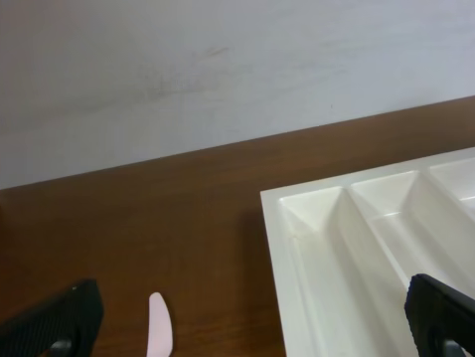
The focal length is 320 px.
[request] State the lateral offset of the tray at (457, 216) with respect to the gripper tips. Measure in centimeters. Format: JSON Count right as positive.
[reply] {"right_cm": 17.8}
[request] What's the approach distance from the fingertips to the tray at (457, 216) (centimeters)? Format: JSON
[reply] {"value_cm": 17.0}
